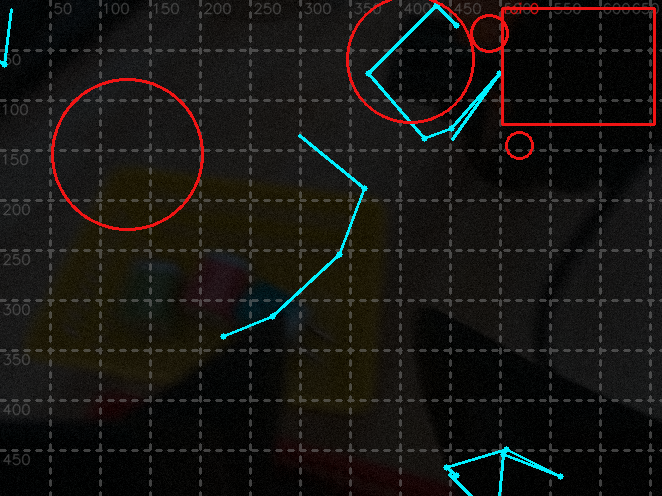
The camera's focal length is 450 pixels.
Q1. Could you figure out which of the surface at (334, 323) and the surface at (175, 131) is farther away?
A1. the surface at (175, 131)

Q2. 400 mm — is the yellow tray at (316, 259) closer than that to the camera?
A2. yes

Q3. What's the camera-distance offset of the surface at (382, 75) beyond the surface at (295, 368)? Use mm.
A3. around 149 mm

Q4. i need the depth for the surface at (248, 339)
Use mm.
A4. around 85 mm

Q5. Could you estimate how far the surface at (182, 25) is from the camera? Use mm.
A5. around 422 mm

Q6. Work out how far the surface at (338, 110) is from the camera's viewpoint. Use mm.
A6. around 363 mm

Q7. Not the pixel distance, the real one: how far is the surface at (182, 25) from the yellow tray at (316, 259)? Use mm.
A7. around 295 mm

